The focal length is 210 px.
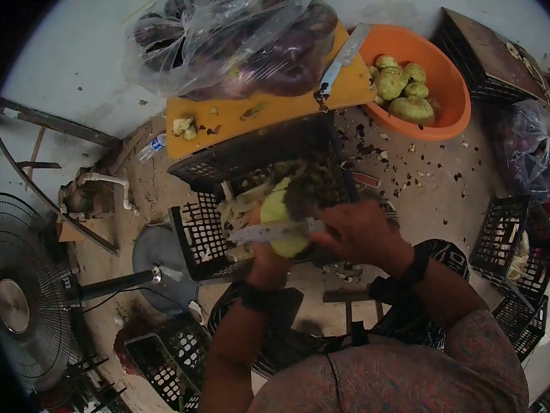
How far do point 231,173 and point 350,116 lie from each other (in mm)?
488

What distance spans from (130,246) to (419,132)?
4.218 feet

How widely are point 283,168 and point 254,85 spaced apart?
37.3 cm

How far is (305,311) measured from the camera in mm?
706

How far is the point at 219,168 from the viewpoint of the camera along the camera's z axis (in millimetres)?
664

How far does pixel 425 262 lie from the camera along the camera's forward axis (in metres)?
0.229

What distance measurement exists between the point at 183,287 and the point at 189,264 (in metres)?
0.295

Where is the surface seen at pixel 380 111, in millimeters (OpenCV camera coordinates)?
(301, -285, 521)

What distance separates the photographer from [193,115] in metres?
0.529

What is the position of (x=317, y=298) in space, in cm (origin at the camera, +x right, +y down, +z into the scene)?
(14.9, 33.2, 70.5)

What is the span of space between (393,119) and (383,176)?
0.242 meters

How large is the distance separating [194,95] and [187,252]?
0.414m

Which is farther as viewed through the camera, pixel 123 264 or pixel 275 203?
pixel 123 264

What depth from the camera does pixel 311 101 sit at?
46.6 centimetres

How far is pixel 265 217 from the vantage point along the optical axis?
0.953ft

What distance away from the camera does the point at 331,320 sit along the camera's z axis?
0.681m

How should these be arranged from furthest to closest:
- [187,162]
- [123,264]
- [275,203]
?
[123,264] → [187,162] → [275,203]

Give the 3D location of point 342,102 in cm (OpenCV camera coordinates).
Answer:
(15.8, -25.8, 45.4)

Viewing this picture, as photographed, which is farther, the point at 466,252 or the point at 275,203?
the point at 466,252

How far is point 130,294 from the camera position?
910 millimetres

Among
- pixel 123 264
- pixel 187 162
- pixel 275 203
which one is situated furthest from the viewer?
pixel 123 264

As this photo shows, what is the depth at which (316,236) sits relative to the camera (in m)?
0.259
